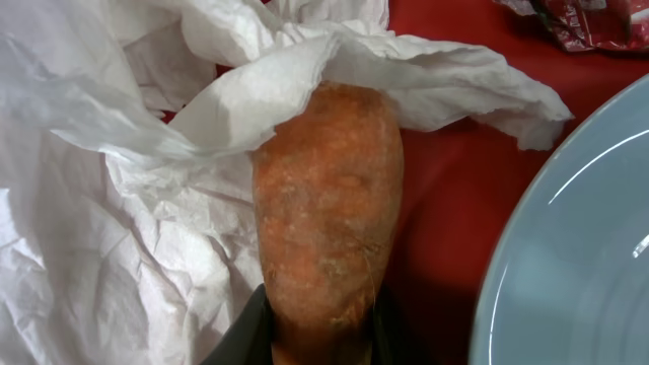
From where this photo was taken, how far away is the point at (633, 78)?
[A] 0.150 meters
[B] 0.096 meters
B
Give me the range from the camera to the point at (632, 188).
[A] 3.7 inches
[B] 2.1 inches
A
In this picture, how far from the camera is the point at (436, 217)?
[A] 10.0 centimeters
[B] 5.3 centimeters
A
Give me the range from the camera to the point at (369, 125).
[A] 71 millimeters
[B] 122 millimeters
A
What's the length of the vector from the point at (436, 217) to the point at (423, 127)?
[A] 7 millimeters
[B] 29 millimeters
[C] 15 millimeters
B
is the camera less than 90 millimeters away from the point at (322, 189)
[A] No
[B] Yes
B
